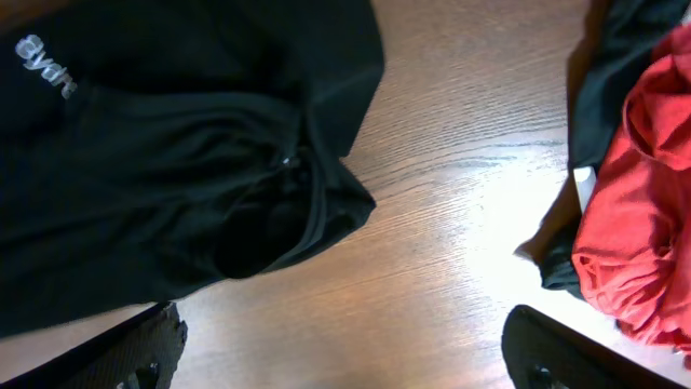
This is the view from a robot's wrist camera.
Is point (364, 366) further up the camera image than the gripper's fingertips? No.
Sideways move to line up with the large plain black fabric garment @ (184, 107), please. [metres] 0.091 metres left, roughly.
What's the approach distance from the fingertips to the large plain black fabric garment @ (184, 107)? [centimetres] Approximately 12.8 centimetres.
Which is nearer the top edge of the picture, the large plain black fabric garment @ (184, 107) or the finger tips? The large plain black fabric garment @ (184, 107) is nearer the top of the picture than the finger tips.
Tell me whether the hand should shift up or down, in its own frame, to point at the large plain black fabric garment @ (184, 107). Shift up.
